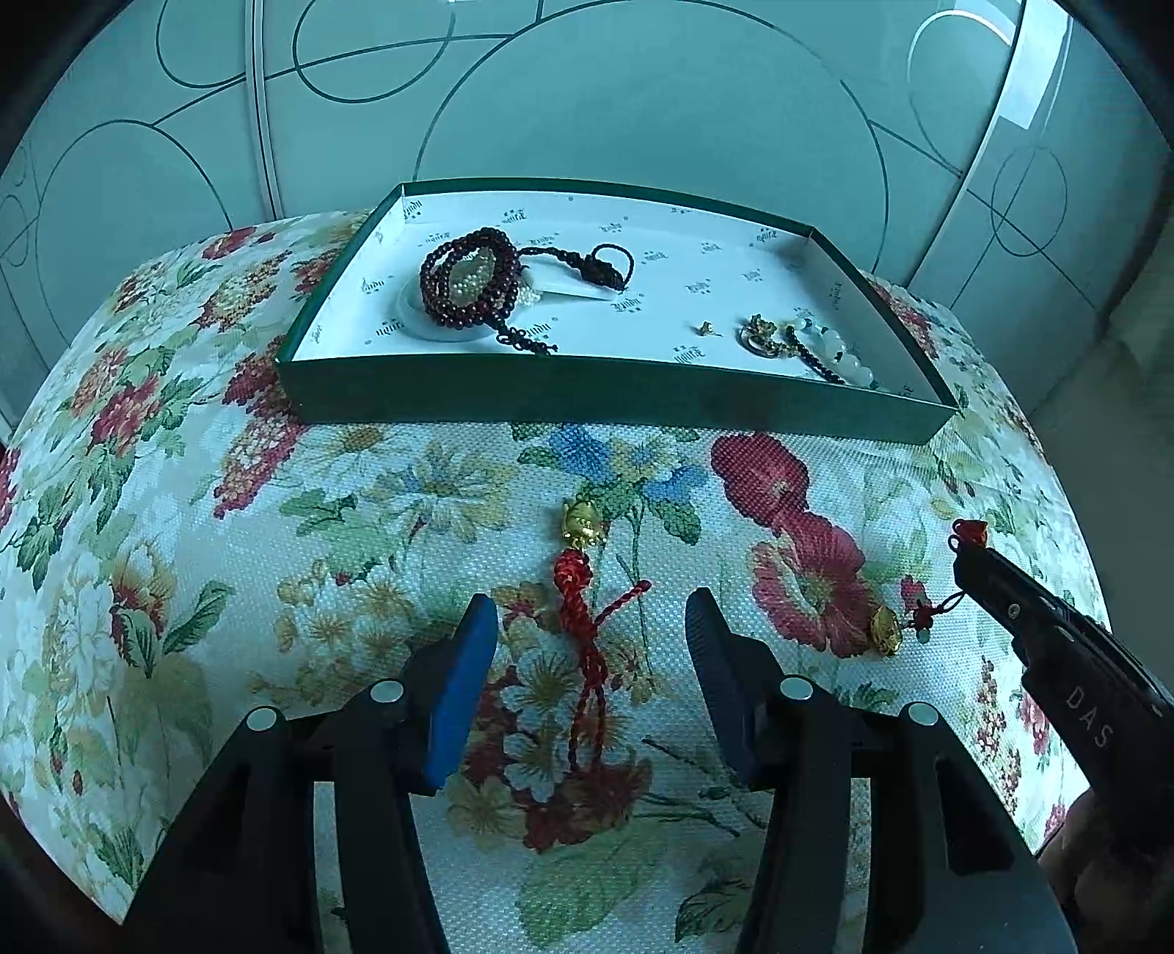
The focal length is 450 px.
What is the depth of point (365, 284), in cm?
21.6
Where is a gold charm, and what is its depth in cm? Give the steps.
Pixel: (580, 518)
Edges: (580, 500), (585, 546)
Size in pixels = sqrt((585 - 580)^2 + (546 - 500)^2) = 46 px
Real size: about 1.6 cm
Depth = focal length * real size / size in pixels = 450 * 1.6 / 46 = 15.7 cm
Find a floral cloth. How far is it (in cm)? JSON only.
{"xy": [238, 607], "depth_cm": 11.8}
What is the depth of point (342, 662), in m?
0.117
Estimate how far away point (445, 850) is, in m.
0.091
